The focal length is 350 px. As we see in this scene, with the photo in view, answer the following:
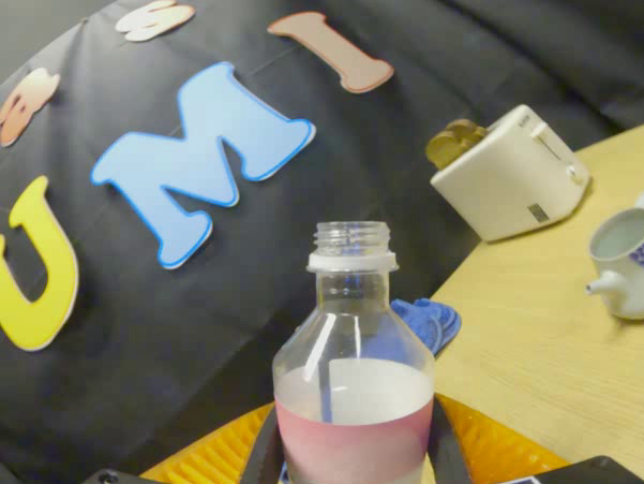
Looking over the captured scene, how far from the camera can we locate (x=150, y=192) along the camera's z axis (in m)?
0.530

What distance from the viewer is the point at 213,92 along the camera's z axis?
573 millimetres

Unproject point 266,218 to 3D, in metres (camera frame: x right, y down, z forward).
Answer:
(-0.092, -0.044, 0.561)

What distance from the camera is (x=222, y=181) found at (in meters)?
0.549

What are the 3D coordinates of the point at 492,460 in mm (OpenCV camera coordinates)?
(51, 76, 75)

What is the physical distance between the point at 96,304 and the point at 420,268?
58.1cm

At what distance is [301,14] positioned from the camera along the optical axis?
0.612 metres

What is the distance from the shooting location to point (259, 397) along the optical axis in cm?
52.1

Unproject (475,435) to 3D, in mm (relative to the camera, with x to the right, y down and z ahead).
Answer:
(52, 76, 93)

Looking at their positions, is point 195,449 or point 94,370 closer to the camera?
point 195,449

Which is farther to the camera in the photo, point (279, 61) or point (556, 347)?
point (279, 61)

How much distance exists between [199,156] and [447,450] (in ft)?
1.918

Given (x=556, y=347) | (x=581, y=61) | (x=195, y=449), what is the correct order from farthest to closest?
(x=581, y=61) → (x=556, y=347) → (x=195, y=449)

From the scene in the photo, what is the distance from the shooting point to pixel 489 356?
0.922ft

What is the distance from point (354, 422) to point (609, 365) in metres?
0.192

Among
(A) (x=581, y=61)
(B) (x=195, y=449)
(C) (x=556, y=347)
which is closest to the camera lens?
(B) (x=195, y=449)

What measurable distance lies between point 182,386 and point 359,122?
0.611m

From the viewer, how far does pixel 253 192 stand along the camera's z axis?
561 mm

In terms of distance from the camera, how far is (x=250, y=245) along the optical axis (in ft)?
1.815

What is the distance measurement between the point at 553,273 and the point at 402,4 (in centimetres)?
77.5

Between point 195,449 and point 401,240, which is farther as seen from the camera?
point 401,240

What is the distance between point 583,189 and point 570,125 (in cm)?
33.8

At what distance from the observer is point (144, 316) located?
515mm
